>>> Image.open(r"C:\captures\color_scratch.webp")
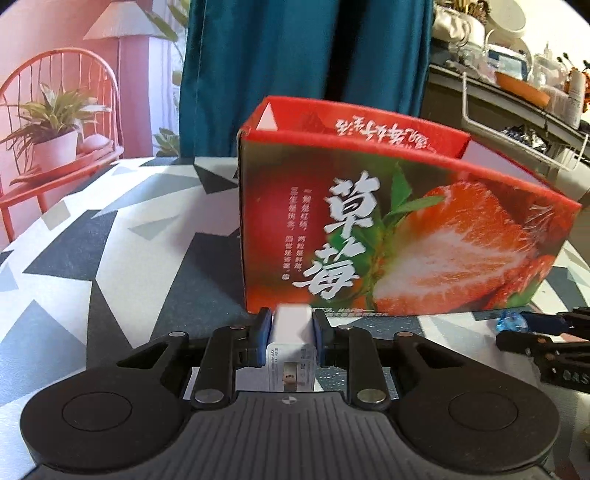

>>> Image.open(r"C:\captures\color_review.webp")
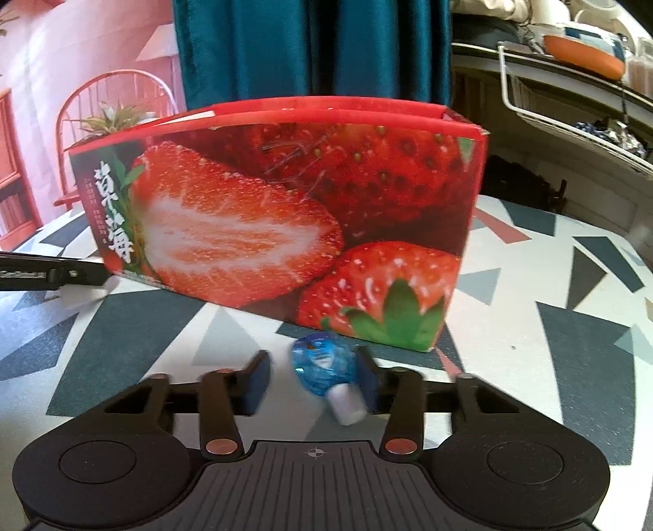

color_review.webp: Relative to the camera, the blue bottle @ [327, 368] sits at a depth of 144 mm.
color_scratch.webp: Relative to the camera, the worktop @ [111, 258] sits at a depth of 230 mm.
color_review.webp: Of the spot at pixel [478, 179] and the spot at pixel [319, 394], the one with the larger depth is the spot at pixel [319, 394].
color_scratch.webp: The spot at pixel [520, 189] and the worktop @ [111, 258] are 350 mm apart.
